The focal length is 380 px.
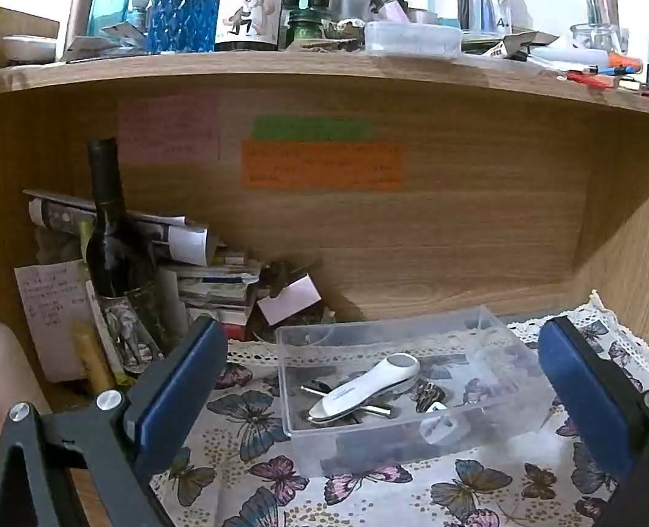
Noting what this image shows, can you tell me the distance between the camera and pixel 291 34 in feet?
0.850

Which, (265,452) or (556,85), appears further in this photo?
(265,452)

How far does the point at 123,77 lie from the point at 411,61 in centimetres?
20.2

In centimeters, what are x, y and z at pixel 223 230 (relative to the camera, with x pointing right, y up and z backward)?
(-13.5, 4.1, -48.7)

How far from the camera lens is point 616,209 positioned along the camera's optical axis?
1.387 feet

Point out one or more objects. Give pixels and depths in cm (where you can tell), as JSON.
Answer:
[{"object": "wooden shelf", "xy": [321, 64], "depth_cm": 21.9}, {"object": "dark wine bottle", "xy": [111, 228], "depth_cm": 29.8}, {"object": "clear plastic box", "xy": [512, 405]}]

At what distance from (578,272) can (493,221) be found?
0.644ft

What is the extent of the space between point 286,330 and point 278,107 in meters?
0.262

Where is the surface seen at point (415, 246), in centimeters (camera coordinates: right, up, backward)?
(12.5, 2.3, -51.1)

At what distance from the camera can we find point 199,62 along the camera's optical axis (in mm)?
213

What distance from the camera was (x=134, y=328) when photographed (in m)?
0.315

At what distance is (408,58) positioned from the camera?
21.6cm

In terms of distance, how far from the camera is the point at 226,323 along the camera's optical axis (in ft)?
1.373

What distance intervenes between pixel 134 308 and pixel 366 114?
1.122ft

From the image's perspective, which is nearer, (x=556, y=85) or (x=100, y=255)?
(x=556, y=85)

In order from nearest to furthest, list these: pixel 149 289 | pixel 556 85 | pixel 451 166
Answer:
pixel 556 85 < pixel 149 289 < pixel 451 166

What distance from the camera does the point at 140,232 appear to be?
32.8cm

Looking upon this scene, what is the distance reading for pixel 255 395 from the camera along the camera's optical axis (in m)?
0.399
